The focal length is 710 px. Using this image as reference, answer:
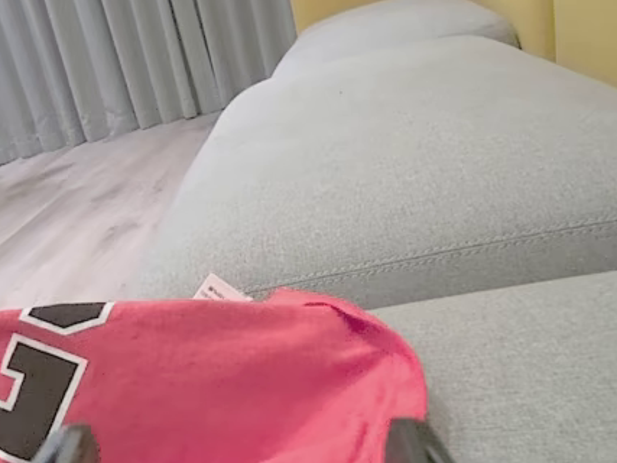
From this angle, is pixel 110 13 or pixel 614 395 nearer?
pixel 614 395

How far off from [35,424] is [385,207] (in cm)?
42.6

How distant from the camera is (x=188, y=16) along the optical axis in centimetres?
366.9

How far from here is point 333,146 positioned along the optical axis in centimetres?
79.4

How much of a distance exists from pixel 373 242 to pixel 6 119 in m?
3.742

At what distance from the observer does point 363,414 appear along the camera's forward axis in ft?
0.844

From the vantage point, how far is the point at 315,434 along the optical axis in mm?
259

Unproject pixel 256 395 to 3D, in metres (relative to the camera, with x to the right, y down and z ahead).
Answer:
(-0.020, 0.062, 0.265)

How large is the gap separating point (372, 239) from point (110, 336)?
36.2 centimetres

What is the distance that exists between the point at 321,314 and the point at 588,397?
0.362ft

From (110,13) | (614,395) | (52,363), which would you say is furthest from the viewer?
(110,13)

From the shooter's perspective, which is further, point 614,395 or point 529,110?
point 529,110

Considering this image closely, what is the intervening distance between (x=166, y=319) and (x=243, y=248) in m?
0.358

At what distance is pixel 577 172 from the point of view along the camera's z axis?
610 millimetres

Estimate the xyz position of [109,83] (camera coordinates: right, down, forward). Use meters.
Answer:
(-1.028, -0.749, 3.792)

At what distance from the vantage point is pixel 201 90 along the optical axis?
377.3 centimetres

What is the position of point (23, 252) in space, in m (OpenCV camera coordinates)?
(-0.858, 0.056, 2.107)

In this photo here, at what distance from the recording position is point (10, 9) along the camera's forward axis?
371.2 cm

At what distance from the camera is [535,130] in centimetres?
70.9

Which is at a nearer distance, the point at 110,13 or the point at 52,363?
the point at 52,363

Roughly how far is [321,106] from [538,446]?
82.1cm

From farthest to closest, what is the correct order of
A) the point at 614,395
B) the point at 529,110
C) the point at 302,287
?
1. the point at 529,110
2. the point at 302,287
3. the point at 614,395

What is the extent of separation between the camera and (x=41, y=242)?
215.7 cm
